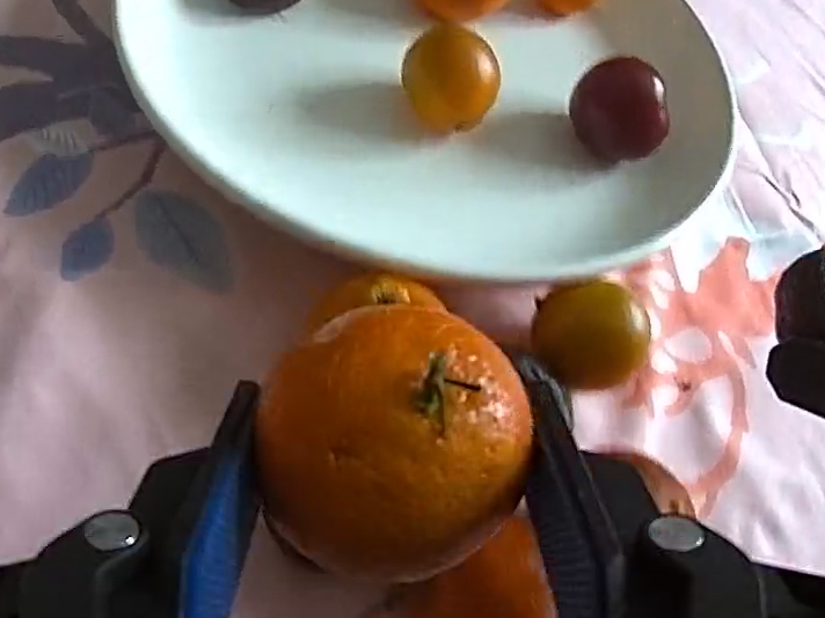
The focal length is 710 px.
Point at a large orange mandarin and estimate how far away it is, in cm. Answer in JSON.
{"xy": [393, 424], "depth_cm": 9.2}
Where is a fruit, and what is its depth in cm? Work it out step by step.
Pixel: (619, 100)
Opposite edges: (611, 58), (625, 160)
Span in pixels = √((625 − 611)² + (160 − 58)²) = 103 px
True span ≈ 3.9 cm
Distance from the camera = focal length × true span / span in pixels = 710 × 3.9 / 103 = 26.9 cm
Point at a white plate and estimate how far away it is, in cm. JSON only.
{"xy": [290, 110], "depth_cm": 25.9}
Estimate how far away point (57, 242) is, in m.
0.213
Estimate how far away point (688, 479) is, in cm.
20.8
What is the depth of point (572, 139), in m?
0.279
